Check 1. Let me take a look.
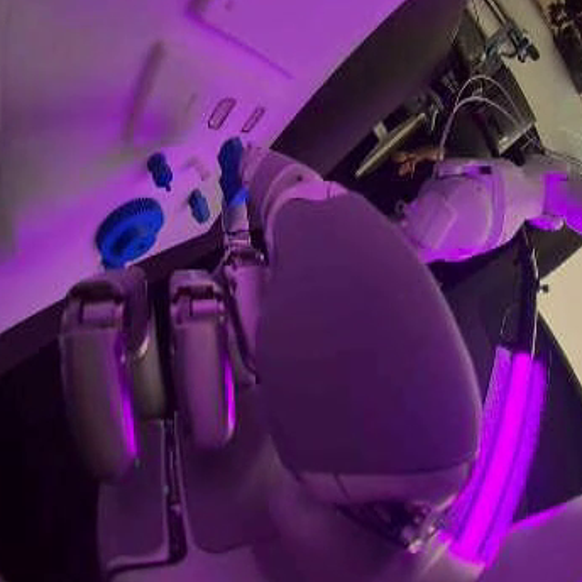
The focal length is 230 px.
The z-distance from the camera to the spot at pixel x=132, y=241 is 15.5 centimetres.
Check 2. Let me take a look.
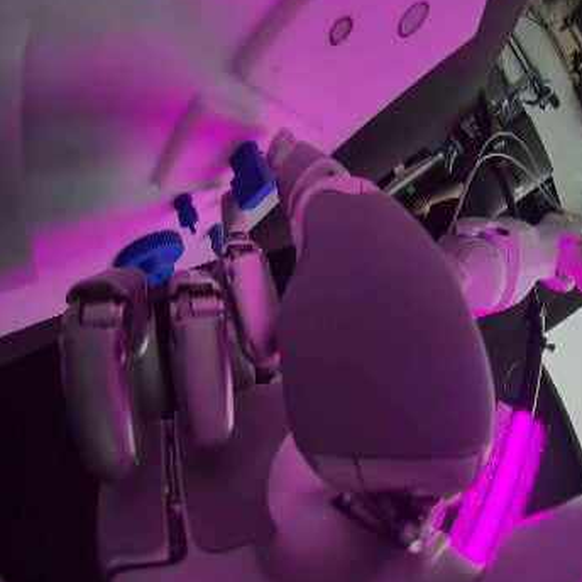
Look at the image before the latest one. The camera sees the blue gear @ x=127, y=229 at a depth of 14.9 centimetres.
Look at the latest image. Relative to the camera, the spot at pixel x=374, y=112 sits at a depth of 17.1 centimetres.
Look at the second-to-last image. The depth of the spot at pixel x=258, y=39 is 9.2 centimetres.
